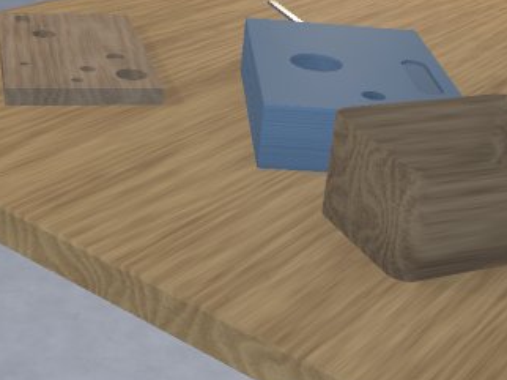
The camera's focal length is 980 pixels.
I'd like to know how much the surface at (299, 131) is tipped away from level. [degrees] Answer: 90°
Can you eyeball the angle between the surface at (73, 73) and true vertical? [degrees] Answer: 88°
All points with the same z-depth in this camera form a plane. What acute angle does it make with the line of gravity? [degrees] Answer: 26°
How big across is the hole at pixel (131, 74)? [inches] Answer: 1 in
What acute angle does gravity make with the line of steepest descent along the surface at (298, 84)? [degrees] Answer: 90°
